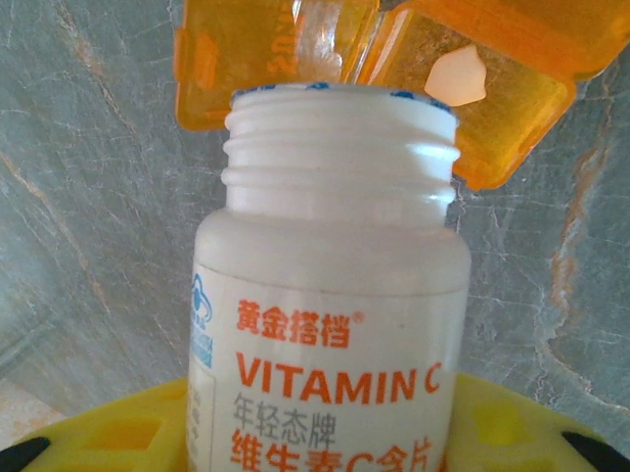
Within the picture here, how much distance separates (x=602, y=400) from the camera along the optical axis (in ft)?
0.46

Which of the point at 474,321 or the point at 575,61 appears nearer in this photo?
the point at 575,61

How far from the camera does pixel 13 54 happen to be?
164mm

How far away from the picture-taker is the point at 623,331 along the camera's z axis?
0.401 ft

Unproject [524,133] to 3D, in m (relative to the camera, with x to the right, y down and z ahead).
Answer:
(0.043, -0.021, 0.083)

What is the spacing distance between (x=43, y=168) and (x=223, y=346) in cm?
20.2

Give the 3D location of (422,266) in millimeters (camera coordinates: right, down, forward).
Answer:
(14, 4, 54)

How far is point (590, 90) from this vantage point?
0.09 metres

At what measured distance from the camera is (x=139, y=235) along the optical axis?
0.20 metres

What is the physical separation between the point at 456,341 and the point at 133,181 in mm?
162

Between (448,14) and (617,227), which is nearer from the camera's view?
(448,14)

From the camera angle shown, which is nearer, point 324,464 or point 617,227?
point 324,464

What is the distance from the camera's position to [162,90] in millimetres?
142

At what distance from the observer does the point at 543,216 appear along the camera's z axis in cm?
11.2

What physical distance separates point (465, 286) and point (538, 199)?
2.50 inches

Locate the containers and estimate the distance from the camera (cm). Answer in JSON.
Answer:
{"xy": [395, 54], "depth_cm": 9.0}

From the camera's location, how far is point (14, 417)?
57.7cm

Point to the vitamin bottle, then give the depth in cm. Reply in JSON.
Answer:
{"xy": [328, 328], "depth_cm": 5.1}

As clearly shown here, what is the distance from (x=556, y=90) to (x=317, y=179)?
5.4 cm
